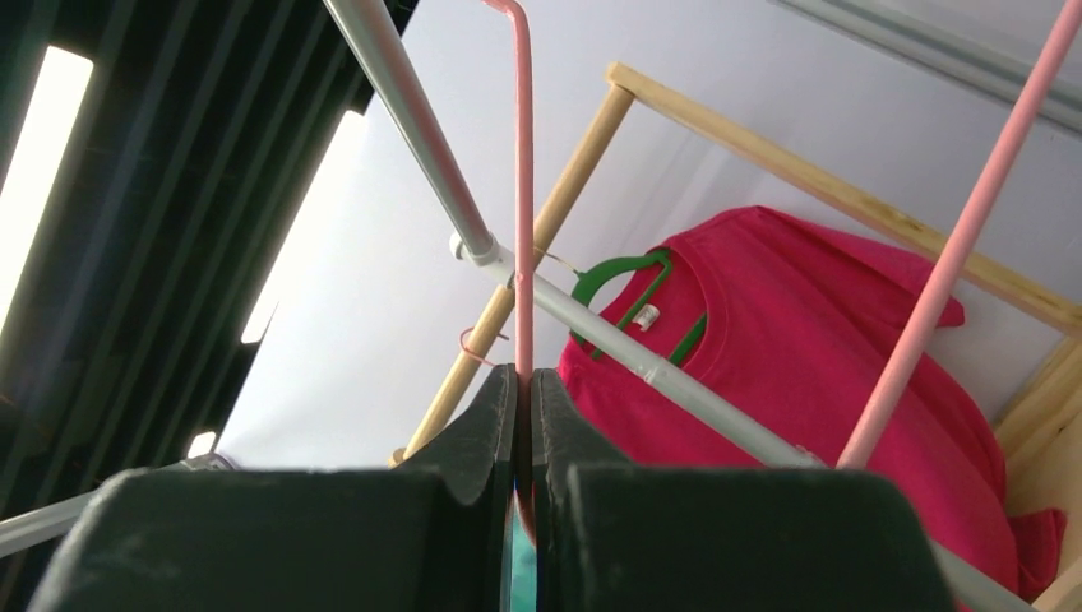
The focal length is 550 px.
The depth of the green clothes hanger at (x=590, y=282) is 587 mm.
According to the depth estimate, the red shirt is 550 mm from the camera.
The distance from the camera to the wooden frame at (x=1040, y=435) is 558 mm.
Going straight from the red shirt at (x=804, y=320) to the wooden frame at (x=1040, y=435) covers 273 mm.
